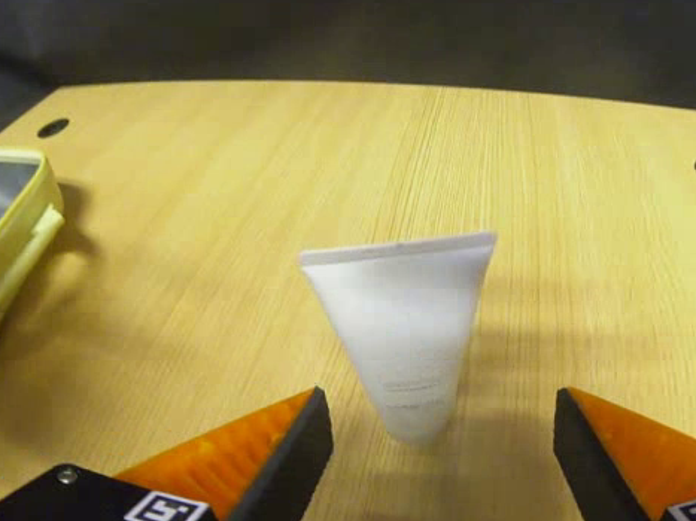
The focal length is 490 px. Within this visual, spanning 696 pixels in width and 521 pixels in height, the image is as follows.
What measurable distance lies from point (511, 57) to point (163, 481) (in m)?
0.515

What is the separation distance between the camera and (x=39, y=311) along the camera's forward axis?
363mm

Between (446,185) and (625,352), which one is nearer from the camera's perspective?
(625,352)

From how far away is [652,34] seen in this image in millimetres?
365

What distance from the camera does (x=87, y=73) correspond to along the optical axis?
62.7 cm

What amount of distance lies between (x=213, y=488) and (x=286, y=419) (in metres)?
0.043

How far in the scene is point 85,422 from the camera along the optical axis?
0.285 metres

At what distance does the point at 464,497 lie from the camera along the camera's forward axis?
0.734ft

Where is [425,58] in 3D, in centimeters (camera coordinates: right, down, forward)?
(8.1, -25.3, 48.4)

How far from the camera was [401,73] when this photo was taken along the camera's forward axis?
51.1 cm

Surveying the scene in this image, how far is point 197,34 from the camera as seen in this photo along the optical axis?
1.712ft

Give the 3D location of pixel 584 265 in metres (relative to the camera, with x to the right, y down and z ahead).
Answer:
(0.173, 0.008, 0.324)

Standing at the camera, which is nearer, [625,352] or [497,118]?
[625,352]

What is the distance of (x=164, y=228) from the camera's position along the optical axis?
0.420 m

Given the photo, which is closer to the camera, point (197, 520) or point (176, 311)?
point (197, 520)

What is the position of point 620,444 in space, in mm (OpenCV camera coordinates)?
(70, 60, 106)

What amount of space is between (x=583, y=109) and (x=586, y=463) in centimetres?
47.4

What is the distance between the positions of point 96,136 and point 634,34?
0.671 meters

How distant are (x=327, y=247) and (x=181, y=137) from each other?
0.909ft

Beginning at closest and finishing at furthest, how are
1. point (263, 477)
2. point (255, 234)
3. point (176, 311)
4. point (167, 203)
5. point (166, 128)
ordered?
1. point (263, 477)
2. point (176, 311)
3. point (255, 234)
4. point (167, 203)
5. point (166, 128)

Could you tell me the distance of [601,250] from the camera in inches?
12.97

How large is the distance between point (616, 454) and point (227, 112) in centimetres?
55.9

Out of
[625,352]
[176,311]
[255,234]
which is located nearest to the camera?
[625,352]
